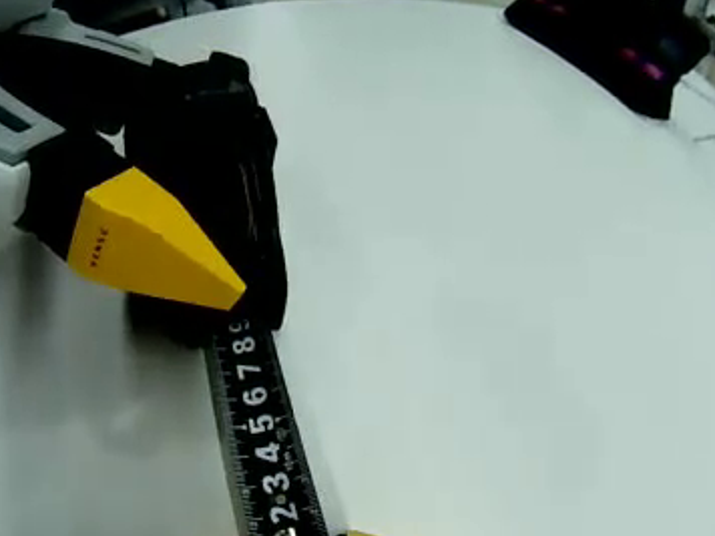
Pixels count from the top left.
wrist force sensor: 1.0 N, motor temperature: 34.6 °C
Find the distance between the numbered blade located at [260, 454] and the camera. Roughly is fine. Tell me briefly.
0.11 m.

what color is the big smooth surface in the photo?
it's white.

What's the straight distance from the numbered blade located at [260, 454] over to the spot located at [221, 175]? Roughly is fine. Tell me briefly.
Best guess: 0.08 m.

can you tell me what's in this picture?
a yellow-tipped gripper finger is by a black tape measure with its numbered strip pulled out on a white table, and there's another dark object in the top right corner.

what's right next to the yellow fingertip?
a black tape measure

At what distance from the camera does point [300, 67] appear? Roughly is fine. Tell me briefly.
Roughly 0.29 m from the viewpoint.

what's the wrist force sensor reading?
1.0 N

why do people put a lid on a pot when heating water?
it keeps the heat in so the water boils faster.

